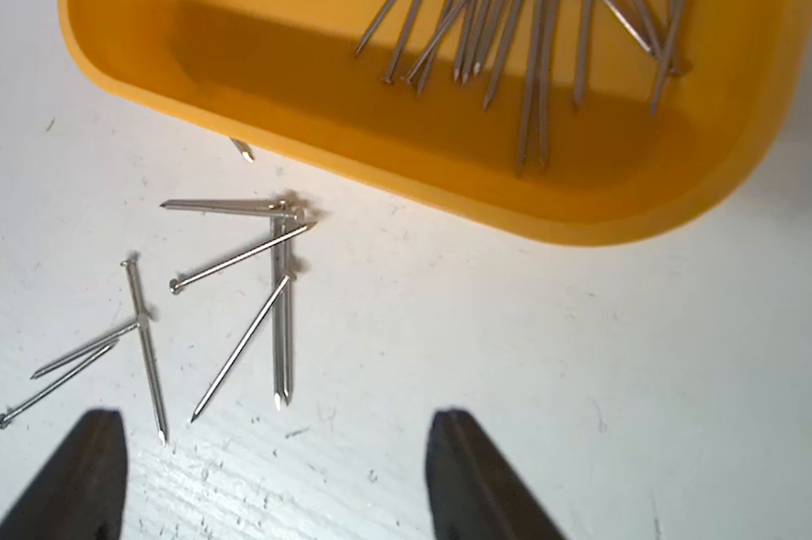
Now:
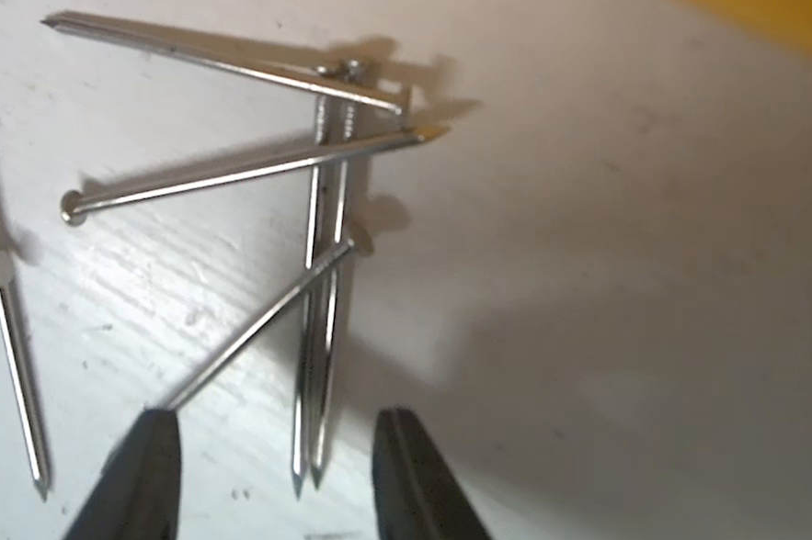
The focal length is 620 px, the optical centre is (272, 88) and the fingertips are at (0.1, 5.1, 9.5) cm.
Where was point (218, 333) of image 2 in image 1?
[238, 338]
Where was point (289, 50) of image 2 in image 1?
[259, 202]
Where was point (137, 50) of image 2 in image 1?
[199, 211]
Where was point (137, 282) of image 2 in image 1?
[204, 321]
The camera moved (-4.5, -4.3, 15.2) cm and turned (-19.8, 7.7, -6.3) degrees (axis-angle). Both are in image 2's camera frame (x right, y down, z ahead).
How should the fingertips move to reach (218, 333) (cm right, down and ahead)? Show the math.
Same point in image 1: (238, 338)
Lens distortion: small, but non-square pixels can throw off triangulation
Depth ≈ 11.7 cm
Right of the camera ≈ -1.0 cm
Down from the camera ≈ 4.3 cm
From the fingertips = (right, down, depth) − fingertips = (-1.0, 4.3, 11.7) − (0.1, 5.1, 9.5) = (-1.1, -0.8, 2.2) cm
Between the fingers? no
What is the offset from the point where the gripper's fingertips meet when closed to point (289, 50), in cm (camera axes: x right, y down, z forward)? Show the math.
Same point in image 1: (259, 202)
Lens distortion: small
Corrected for the turn = (259, 202) rotated by (19.8, -7.7, 6.3) degrees = (174, -21)
Disparity in x = 174 − 289 = -115 px
Pixels from centre = 174 − 272 = -98 px
Depth = (focal length × move right − pixels from centre × move ahead) ÷ disparity = (620 × (-4.5) − (-98) × 15.2) ÷ (-115) = (-2790 − (-1489.6)) ÷ (-115) = -1300.4 ÷ (-115) = 11.3 cm
Right of the camera = (x − centre x) × depth ÷ focal length = (289 − 272) × 11.3 ÷ 620 = 0.3 cm
Down from the camera = (y − centre y) × depth ÷ focal length = (50 − 88) × 11.3 ÷ 620 = -0.7 cm
From the fingertips = (right, down, depth) − fingertips = (0.3, -0.7, 11.3) − (0.1, 5.1, 9.5) = (0.2, -5.8, 1.8) cm
Between the fingers? no
